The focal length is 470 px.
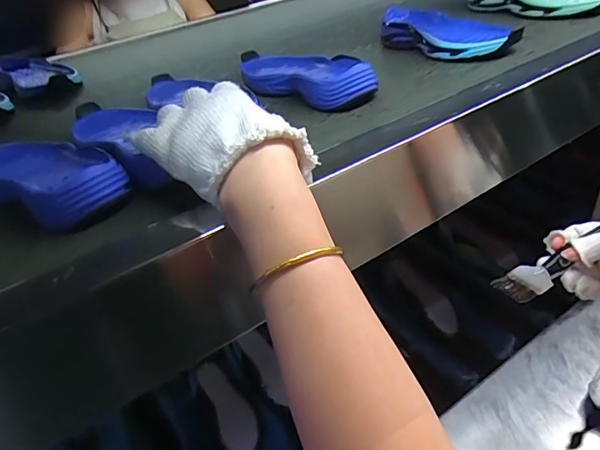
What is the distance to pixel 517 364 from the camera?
26.16 inches

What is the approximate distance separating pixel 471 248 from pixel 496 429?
0.39m

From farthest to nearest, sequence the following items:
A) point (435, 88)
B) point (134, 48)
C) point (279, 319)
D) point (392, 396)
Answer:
point (134, 48)
point (435, 88)
point (279, 319)
point (392, 396)

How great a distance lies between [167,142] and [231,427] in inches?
19.75

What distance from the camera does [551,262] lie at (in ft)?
1.54

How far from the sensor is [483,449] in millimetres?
575

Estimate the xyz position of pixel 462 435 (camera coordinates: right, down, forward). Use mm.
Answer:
(212, 276, 599)

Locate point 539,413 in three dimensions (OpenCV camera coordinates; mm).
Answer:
(318, 250, 598)

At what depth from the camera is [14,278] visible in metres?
0.34

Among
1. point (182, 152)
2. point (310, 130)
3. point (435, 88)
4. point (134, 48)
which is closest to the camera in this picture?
point (182, 152)

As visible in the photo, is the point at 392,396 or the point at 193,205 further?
the point at 193,205

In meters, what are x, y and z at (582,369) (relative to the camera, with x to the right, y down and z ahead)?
(0.400, 0.205, 0.634)

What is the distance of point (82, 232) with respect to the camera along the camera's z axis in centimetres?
35.4

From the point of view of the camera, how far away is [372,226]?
0.65 meters

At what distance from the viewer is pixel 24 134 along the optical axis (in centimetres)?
63.8

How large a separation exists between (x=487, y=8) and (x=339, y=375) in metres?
0.67

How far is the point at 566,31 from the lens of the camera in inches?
22.00

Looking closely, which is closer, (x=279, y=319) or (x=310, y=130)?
(x=279, y=319)

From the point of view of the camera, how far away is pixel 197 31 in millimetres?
1045

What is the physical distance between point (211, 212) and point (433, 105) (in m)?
0.24

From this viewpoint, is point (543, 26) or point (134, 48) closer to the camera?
point (543, 26)

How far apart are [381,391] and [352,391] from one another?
16 mm

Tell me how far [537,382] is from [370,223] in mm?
327
